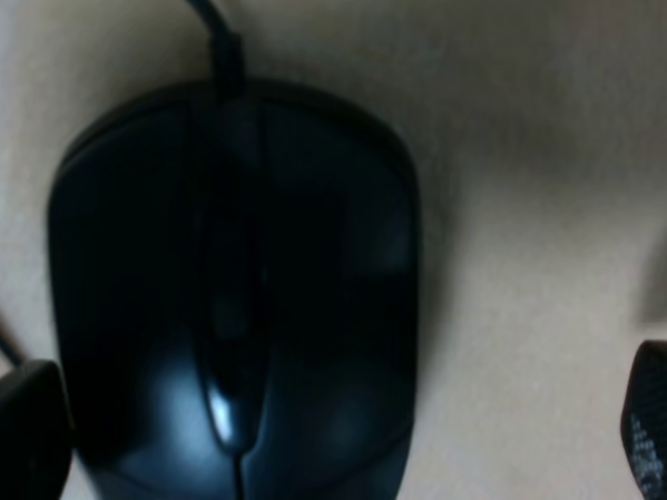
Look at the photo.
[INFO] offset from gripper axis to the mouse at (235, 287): 16 mm left, 27 mm up.
